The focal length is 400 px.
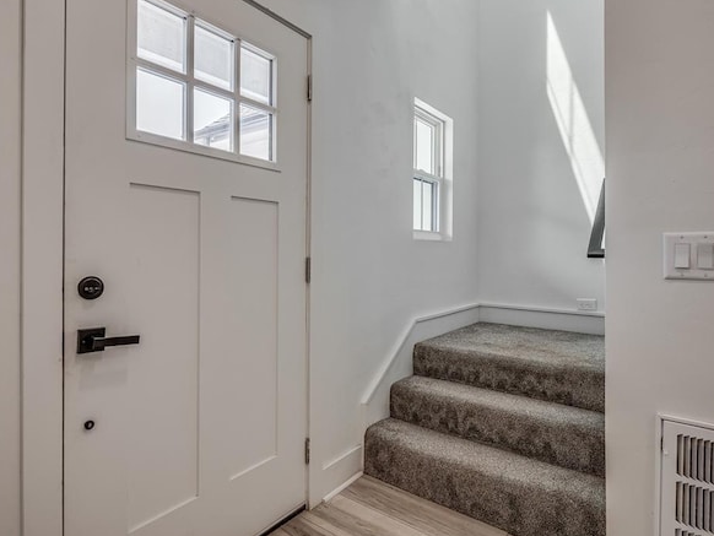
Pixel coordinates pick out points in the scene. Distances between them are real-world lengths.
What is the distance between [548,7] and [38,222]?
12.2 ft

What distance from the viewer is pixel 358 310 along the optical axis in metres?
2.12

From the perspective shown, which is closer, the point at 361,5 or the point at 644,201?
the point at 644,201

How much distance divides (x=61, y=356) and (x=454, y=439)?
172 centimetres

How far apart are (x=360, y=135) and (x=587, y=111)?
2011 millimetres

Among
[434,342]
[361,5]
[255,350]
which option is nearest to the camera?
[255,350]

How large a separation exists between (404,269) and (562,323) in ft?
4.87

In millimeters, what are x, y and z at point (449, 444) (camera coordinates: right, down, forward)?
(467, 888, 1971)

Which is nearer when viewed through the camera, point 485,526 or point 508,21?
point 485,526

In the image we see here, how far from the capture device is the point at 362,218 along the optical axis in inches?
84.4

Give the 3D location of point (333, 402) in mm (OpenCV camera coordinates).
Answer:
(-116, 667, 1960)

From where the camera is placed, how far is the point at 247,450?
159 centimetres

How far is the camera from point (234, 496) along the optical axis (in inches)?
61.0

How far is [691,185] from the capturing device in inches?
45.7

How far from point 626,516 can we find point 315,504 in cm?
125

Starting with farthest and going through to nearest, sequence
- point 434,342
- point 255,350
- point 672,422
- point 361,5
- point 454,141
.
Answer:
point 454,141 → point 434,342 → point 361,5 → point 255,350 → point 672,422

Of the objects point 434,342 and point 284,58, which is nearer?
point 284,58

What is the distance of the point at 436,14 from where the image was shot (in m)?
2.86

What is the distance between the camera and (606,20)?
131 centimetres

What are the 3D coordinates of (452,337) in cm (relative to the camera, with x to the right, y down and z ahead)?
(67, 49, 275)

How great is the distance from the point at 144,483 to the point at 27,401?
459mm

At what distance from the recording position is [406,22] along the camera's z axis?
250 centimetres

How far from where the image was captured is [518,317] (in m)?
3.29
